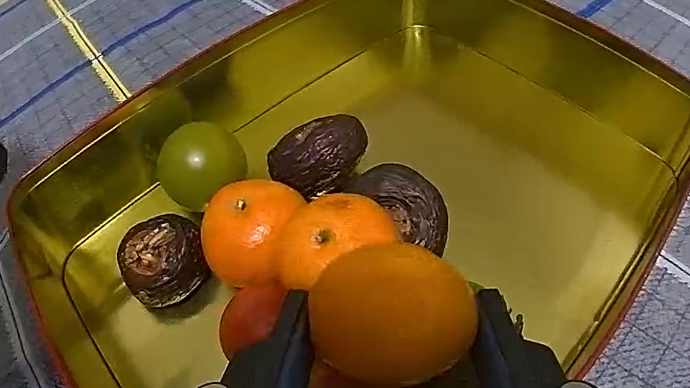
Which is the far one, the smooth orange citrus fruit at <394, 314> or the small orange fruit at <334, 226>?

the small orange fruit

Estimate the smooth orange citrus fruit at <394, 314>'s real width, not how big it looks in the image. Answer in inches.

1.4 inches

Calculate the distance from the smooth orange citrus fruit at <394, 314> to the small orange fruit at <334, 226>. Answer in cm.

4.3 centimeters

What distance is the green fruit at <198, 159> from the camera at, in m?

0.171 meters

